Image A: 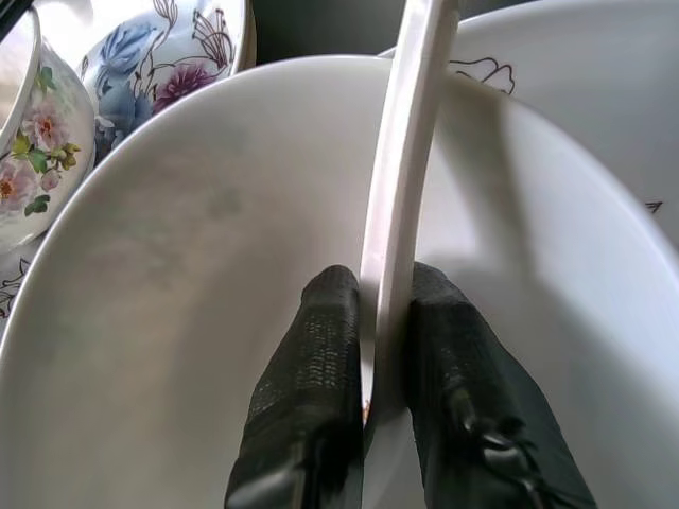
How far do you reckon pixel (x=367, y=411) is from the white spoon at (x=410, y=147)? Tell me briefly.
4.9cm or so.
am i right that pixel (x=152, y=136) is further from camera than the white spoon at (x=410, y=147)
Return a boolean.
True
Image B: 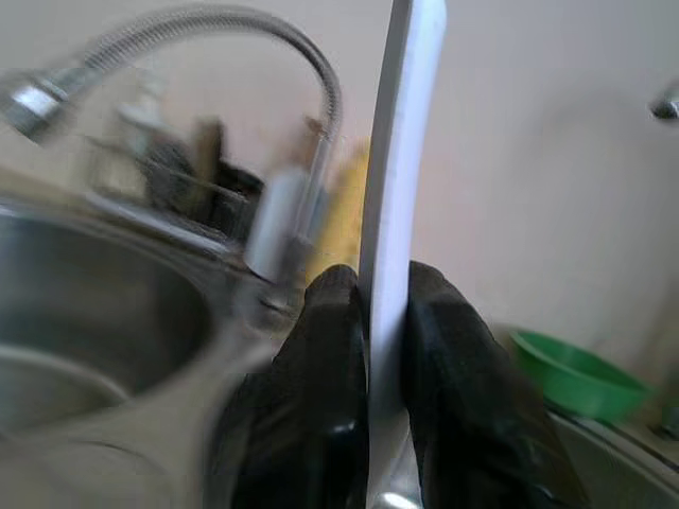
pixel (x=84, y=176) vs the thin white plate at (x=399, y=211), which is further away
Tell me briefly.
Pixel (x=84, y=176) is further away.
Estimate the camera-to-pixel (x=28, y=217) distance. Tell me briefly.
Roughly 44.2cm from the viewpoint.
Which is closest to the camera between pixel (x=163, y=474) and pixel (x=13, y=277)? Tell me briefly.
Pixel (x=163, y=474) is in front.
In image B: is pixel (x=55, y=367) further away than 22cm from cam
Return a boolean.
True
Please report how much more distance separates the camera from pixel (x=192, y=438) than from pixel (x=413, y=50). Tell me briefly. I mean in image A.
That's about 4.4cm.
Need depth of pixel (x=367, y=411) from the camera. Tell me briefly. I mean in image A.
That's 8.0cm.
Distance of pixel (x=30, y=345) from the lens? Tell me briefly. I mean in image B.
The camera is 44.3cm from pixel (x=30, y=345).
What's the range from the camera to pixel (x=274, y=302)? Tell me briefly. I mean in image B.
43.2cm, roughly.
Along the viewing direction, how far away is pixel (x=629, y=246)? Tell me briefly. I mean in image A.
It's about 7.7cm away.
